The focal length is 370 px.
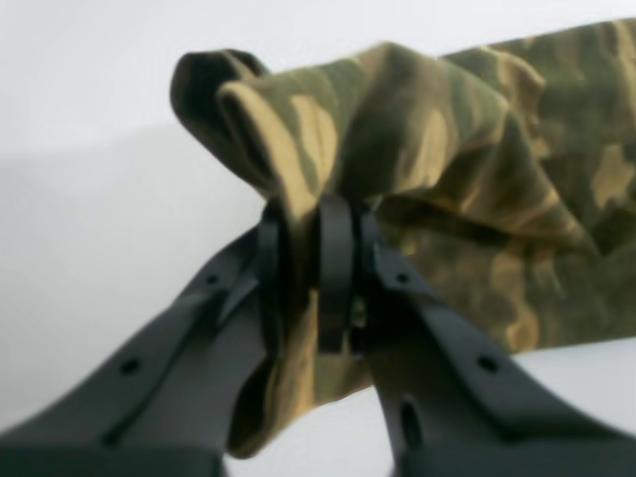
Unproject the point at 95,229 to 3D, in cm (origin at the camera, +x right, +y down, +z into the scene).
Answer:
(-13.5, -0.5, 22.3)

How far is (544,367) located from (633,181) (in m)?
0.100

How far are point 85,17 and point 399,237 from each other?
0.733 ft

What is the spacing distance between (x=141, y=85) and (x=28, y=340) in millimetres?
172

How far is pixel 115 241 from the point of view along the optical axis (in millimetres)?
223

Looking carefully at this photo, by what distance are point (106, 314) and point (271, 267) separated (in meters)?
0.180

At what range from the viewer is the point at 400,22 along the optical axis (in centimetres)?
20.5

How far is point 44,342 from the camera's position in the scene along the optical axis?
224 mm

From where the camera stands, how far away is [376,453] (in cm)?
20.5

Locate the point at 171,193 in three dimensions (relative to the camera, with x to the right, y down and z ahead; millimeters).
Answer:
(-87, -27, 220)

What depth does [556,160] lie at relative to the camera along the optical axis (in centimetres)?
18.1

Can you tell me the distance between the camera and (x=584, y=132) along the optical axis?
0.605ft

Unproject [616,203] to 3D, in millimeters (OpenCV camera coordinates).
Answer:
(144, -17, 180)

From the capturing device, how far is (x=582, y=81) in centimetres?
19.1

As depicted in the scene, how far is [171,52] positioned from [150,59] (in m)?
0.013

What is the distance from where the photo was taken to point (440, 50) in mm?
203

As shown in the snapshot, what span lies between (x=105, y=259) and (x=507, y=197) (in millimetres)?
224

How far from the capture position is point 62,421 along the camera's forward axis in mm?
50
